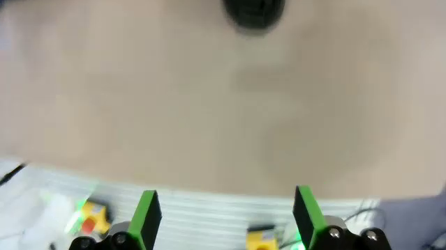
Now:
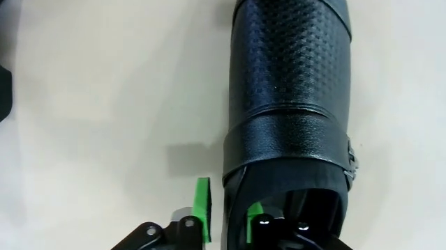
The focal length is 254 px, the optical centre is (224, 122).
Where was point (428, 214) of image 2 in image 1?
[409, 34]
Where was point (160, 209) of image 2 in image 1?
[186, 12]
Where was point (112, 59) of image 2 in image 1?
out of view
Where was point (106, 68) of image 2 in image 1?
out of view
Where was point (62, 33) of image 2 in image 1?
out of view
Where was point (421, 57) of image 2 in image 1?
out of view
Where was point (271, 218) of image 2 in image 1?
on the gripper
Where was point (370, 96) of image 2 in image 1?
out of view
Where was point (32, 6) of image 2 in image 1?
out of view
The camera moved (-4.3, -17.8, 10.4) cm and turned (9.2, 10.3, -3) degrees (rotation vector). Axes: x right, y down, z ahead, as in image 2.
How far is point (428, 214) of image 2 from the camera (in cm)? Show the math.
In image 1: (409, 34)
Lens distortion: too large to triangulate
Depth ≈ 22.9 cm
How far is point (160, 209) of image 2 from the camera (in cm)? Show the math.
In image 1: (186, 12)
Lens distortion: too large to triangulate
Depth ≈ 21.5 cm
